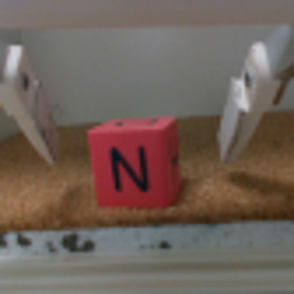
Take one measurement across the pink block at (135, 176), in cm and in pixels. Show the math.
Physical size ≈ 3.5 cm
Edges: (132, 122), (137, 206)
Size in pixels = sqrt((137 - 132)^2 + (206 - 122)^2) = 84 px
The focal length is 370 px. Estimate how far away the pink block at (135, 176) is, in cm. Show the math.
Depth = focal length * physical size / size in pixels = 370 * 3.5 / 84 = 15.4 cm
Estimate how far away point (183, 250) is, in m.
0.139
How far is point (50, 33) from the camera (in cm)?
41.4
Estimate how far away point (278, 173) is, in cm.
18.2
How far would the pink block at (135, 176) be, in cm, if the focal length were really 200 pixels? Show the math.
Depth = focal length * physical size / size in pixels = 200 * 3.5 / 84 = 8.3 cm
